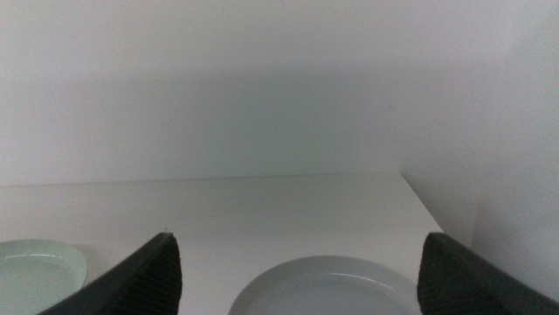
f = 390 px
find the forward offset of the mint bowl seen at 39,271 from the fingertips along the approach axis
(Unit: m)

About 0.259 metres.

Would you say the mint bowl seen at 39,271 is left or right of the gripper?

Left.

What vertical offset, in the gripper frame, lies between the mint bowl seen at 39,271 and the gripper's approach axis? (Unit: m)

Down by 0.192 metres.

